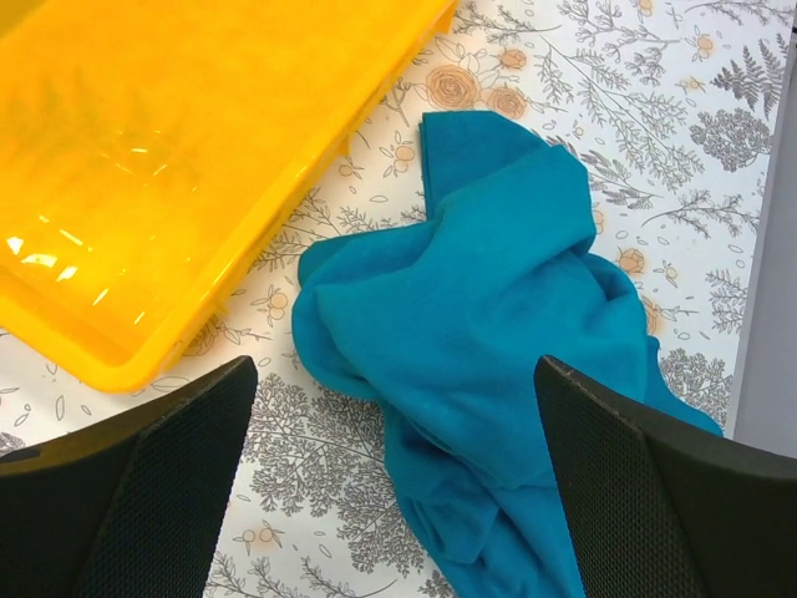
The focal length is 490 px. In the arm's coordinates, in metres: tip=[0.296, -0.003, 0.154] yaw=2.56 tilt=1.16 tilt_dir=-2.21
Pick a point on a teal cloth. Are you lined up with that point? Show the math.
Teal cloth: at (430, 318)
Going straight down, the gripper lands at: (377, 389)
Offset right in the image ≈ 0.019 m
Offset up in the image ≈ 0.027 m
Image right, in the arm's axes = (cos(yaw), sin(yaw)) = (cos(2.56), sin(2.56)) = (-0.836, 0.549)
Image up, in the arm's axes = (-sin(yaw), cos(yaw)) = (-0.549, -0.836)
Move = offset right × image right + offset up × image up = 0.019 × (-0.836, 0.549) + 0.027 × (-0.549, -0.836) = (-0.031, -0.012) m
Goal = tip + move = (0.296, -0.003) + (-0.031, -0.012) = (0.265, -0.015) m
Length of the move = √((-0.031)² + (-0.012)²) = 0.033 m
Lined up (within 0.02 m)? 0.033 ≥ 0.02, so no
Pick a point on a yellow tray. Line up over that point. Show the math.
Yellow tray: at (169, 127)
Going straight down, the gripper lands at: (377, 389)
Offset right in the image ≈ -0.130 m
Offset up in the image ≈ 0.173 m
Image right, in the arm's axes = (cos(yaw), sin(yaw)) = (cos(2.56), sin(2.56)) = (-0.836, 0.549)
Image up, in the arm's axes = (-sin(yaw), cos(yaw)) = (-0.549, -0.836)
Move = offset right × image right + offset up × image up = -0.130 × (-0.836, 0.549) + 0.173 × (-0.549, -0.836) = (0.014, -0.216) m
Goal = tip + move = (0.296, -0.003) + (0.014, -0.216) = (0.310, -0.219) m
Length of the move = √(0.014² + (-0.216)²) = 0.216 m
Lined up before moving (within 0.02 m)? 0.216 ≥ 0.02, so no
